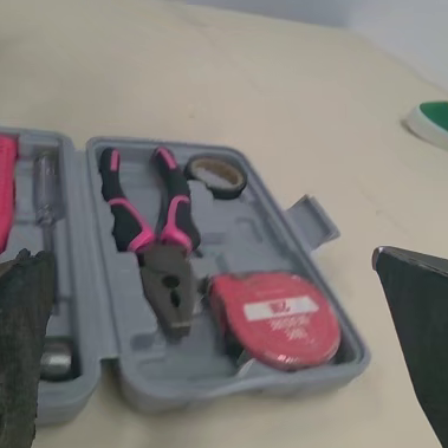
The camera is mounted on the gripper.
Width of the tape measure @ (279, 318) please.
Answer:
~2.3 inches
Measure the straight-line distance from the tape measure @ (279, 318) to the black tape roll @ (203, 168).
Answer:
~5.9 inches
